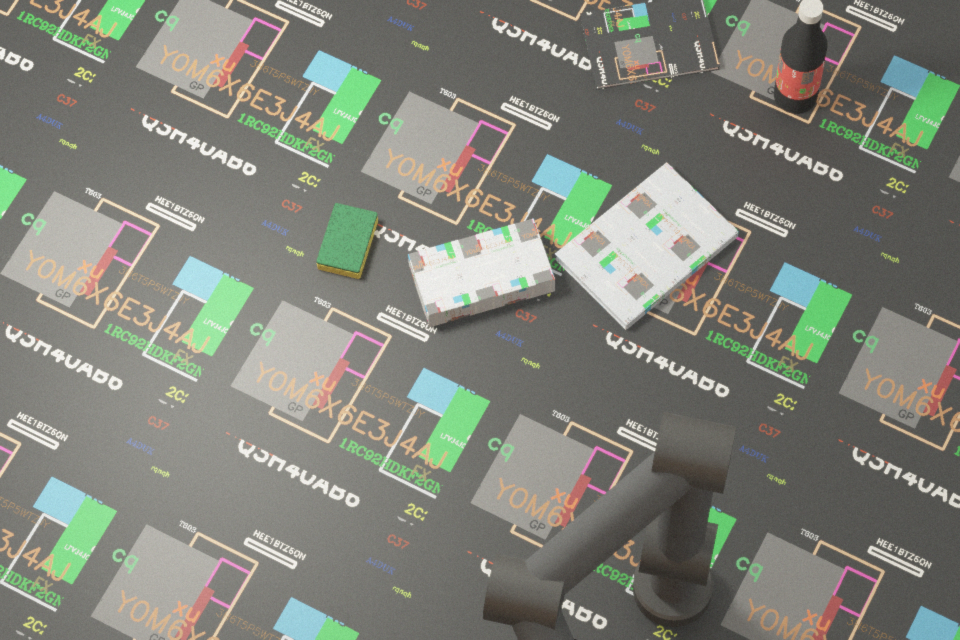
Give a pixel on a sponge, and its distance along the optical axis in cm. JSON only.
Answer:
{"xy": [347, 240], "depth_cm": 361.4}

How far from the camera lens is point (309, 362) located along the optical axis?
3.569 m

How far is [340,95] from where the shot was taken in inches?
146.90

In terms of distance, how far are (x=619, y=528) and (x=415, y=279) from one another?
0.660 metres

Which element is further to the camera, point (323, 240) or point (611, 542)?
point (323, 240)

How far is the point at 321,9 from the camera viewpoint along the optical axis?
3.788 m

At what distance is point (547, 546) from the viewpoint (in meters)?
3.065

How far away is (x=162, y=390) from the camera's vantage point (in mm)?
3556

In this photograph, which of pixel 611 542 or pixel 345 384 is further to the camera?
pixel 345 384

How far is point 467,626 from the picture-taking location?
3.417 meters

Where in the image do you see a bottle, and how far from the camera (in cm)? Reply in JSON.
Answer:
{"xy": [801, 61], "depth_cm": 358.0}

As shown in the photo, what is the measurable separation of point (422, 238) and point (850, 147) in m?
0.591

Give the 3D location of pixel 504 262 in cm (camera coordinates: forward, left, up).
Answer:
(358.1, -3.2, 7.5)

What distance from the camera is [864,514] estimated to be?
346.9 cm

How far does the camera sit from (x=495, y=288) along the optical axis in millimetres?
3566

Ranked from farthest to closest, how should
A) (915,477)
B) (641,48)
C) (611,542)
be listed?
(641,48)
(915,477)
(611,542)

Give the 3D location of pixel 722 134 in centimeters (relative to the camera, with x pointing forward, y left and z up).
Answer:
(369.7, -32.8, 25.1)

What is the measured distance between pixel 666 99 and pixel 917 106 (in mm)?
340

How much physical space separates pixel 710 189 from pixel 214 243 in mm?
667
